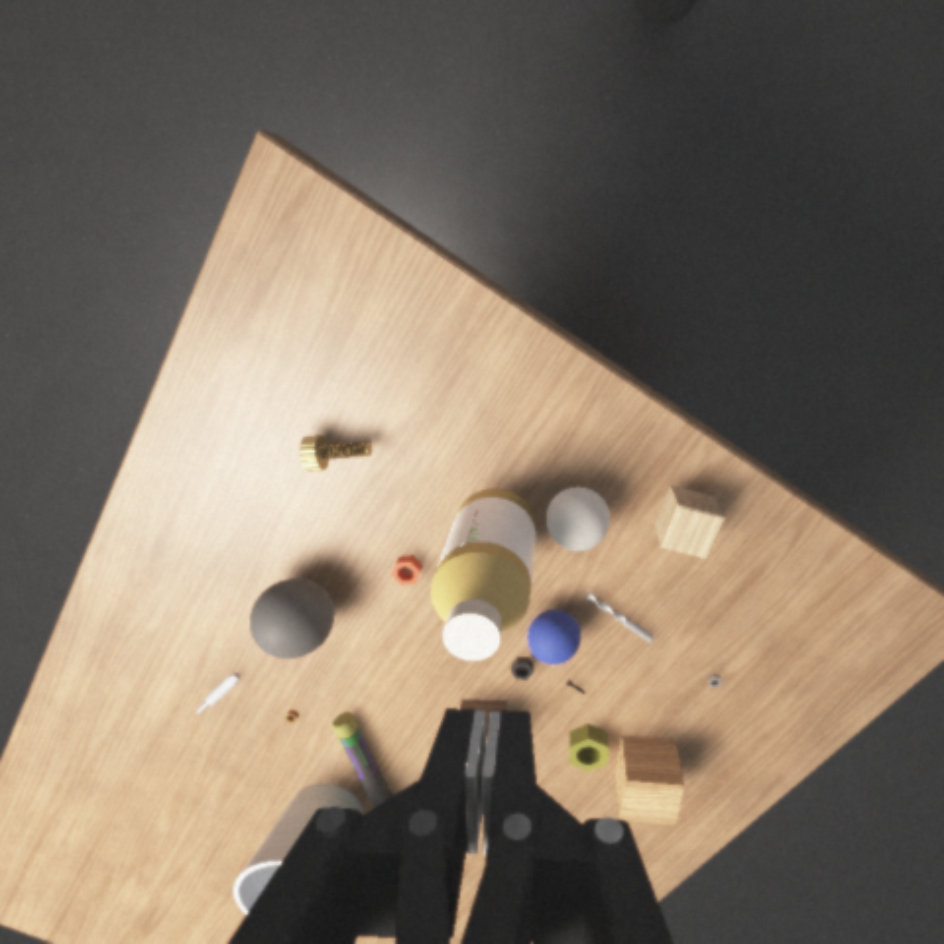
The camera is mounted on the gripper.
Input: how far do I still have to push forward to be even with the drill bit seen at 622,618
Report lengths in centimeters. Leave out the unit.
Output: 27.9
Input: Verify: TCP axis passes within 4.2 cm of the bottle seen at 484,571.
Output: No
Input: side-to-side offset of the ball seen at 553,636 from fingertips
Report lengths in centimeters. Leave out the unit. Positive means right.
Output: +1.3
Input: The nut seen at 402,575: how far in front of the fingers, along the direction the hand points? Report lengths in centimeters. Leave out the unit.
Output: 28.1
Input: How far does the ball seen at 292,618 sit to either side of the jaws? Report lengths in centimeters. Leave out the unit. Positive means right.
Output: -16.5
